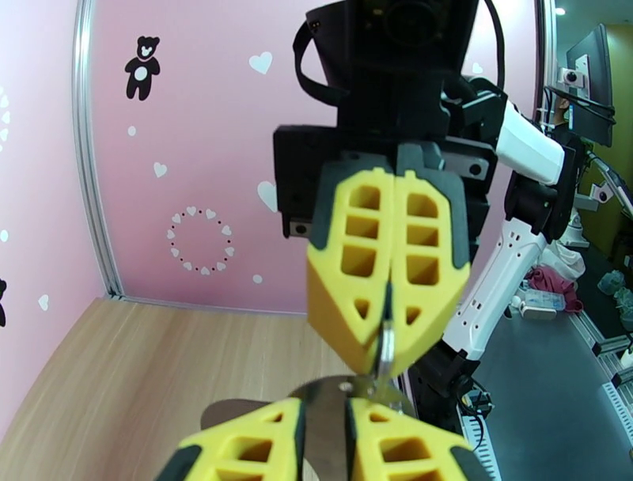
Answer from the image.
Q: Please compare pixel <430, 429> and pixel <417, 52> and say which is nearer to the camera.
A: Pretty sure it's pixel <430, 429>.
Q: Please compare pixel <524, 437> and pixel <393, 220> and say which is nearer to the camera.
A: Pretty sure it's pixel <393, 220>.
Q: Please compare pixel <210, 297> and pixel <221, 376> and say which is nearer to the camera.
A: Pretty sure it's pixel <221, 376>.
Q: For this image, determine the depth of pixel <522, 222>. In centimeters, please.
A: The camera is 37.7 cm from pixel <522, 222>.
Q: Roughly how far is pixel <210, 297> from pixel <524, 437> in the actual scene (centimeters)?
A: Just about 75.3 cm.
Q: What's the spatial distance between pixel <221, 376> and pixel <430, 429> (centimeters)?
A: My estimate is 54.6 cm.
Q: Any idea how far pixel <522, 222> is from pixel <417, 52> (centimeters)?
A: It's about 36.8 cm.
